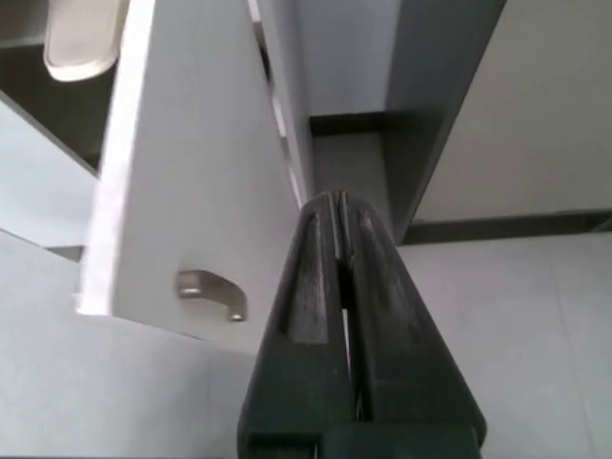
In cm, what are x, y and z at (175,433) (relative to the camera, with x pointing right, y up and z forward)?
(-27.6, -43.2, 93.5)

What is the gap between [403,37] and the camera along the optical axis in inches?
27.83

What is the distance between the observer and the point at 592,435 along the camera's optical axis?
0.876 meters

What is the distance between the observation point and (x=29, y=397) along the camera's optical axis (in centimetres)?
97.7

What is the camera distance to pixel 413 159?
70.2 cm

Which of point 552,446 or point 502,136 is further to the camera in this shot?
point 552,446

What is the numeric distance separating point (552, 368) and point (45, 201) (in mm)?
1000

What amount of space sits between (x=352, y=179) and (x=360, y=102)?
184 millimetres

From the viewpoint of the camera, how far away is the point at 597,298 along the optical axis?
37.35 inches

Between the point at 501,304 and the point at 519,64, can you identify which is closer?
the point at 519,64

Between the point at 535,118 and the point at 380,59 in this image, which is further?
the point at 380,59

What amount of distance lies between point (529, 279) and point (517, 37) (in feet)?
2.317

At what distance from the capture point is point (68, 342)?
1.004 meters

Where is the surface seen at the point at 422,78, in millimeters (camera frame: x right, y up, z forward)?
(158, 206, 604)

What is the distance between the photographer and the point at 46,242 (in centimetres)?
86.4

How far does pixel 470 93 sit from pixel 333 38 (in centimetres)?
38.8

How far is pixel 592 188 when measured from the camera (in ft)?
2.370
